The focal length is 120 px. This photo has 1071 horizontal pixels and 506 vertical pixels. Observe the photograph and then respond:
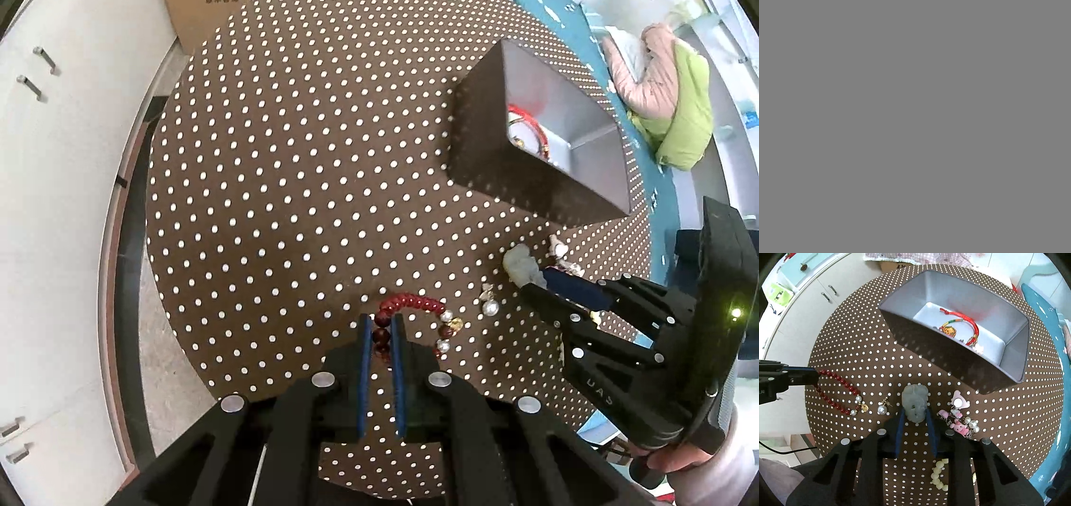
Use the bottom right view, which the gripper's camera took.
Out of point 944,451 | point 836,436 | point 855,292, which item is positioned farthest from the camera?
point 855,292

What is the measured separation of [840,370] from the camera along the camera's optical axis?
15.3 cm

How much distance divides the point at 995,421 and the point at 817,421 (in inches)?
10.05

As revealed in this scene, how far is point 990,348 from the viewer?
0.13 metres

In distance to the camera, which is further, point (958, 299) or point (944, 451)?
point (958, 299)

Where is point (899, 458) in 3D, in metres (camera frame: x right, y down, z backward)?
(-0.018, 0.090, -0.116)

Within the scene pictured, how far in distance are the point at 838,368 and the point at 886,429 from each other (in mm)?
128

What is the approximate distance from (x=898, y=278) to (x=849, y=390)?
0.25 meters

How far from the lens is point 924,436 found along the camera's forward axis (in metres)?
0.12

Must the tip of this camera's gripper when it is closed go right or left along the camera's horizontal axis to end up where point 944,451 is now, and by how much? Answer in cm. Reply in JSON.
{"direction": "right", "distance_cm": 1.8}

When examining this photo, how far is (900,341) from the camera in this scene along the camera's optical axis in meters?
0.13

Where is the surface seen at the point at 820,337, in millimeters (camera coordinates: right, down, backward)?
(-195, -88, -181)

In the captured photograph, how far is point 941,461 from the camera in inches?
4.27

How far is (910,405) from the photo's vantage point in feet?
0.39

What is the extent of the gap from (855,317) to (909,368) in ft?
0.48

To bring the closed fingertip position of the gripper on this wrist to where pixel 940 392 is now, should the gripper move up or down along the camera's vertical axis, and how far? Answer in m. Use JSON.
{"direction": "up", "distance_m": 0.023}

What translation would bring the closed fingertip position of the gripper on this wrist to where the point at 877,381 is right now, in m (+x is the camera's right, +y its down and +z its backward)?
(-0.046, -0.035, -0.012)

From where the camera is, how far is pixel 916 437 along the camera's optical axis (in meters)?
0.12

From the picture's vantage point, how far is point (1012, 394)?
11.4 centimetres

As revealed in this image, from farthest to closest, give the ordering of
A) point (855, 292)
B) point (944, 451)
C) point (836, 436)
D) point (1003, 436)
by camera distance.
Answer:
1. point (855, 292)
2. point (836, 436)
3. point (1003, 436)
4. point (944, 451)

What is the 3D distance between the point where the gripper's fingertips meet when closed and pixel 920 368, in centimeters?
5.1

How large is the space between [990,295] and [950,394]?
0.12 m

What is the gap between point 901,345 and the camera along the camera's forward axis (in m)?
0.14

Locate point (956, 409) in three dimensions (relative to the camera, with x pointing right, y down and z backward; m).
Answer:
(0.045, 0.031, -0.121)

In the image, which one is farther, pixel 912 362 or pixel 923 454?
pixel 912 362

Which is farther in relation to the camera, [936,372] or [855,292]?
[855,292]

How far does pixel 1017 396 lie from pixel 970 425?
0.257 ft
